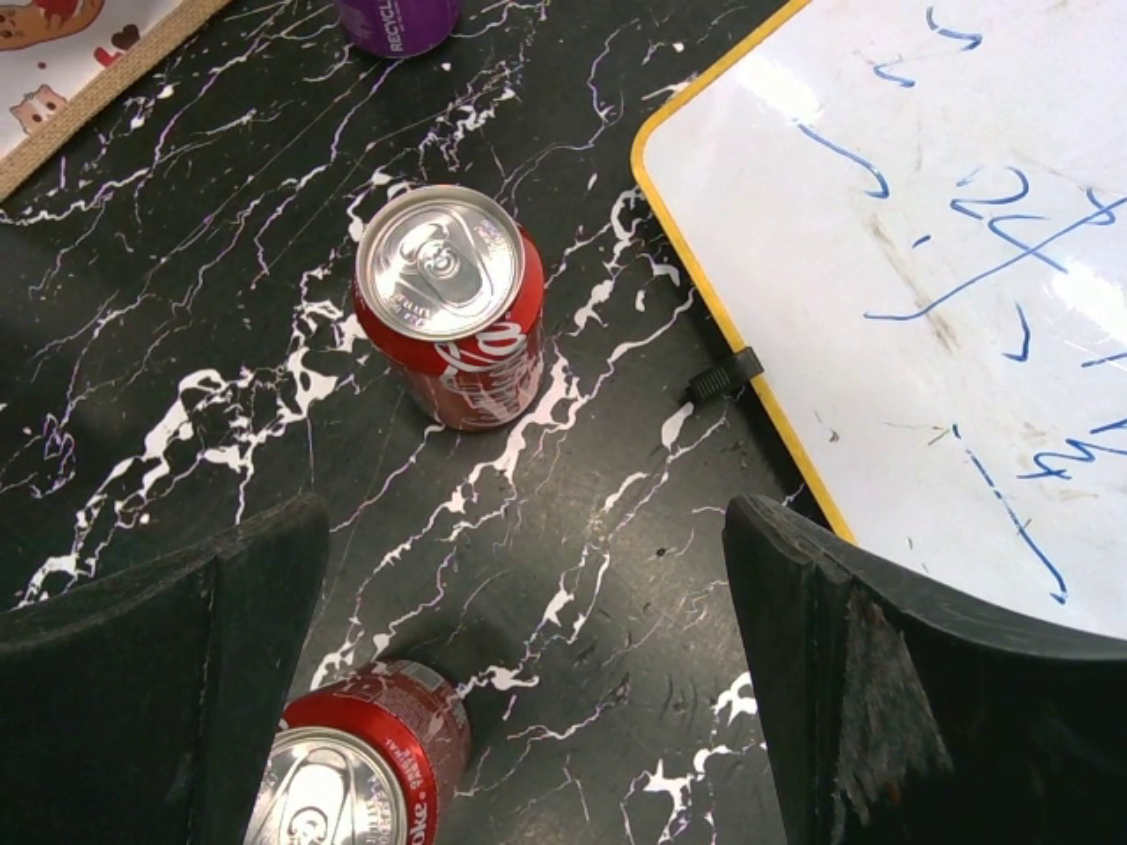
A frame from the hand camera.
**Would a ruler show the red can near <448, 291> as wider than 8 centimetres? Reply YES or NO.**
NO

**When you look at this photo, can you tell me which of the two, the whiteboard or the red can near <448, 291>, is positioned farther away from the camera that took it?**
the whiteboard

